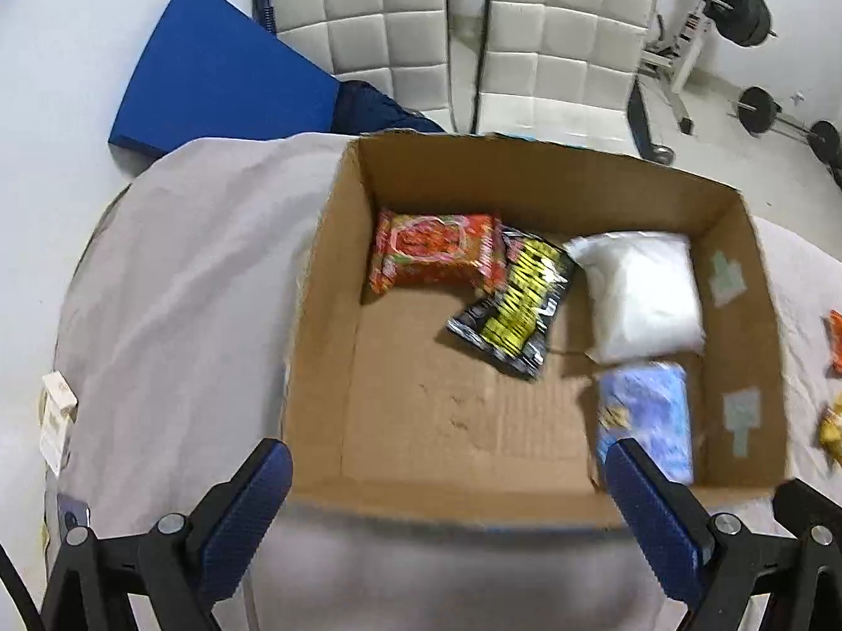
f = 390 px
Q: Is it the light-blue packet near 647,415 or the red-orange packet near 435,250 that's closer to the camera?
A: The light-blue packet is nearer.
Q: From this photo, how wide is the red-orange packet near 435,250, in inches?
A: Close to 2.4 in.
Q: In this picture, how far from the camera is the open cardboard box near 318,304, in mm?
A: Approximately 234 mm.
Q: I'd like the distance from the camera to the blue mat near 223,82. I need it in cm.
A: About 43.3 cm.
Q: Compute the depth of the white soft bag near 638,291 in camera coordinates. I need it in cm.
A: Maybe 26.9 cm.
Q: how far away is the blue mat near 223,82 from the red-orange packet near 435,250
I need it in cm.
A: Somewhere around 47.8 cm.
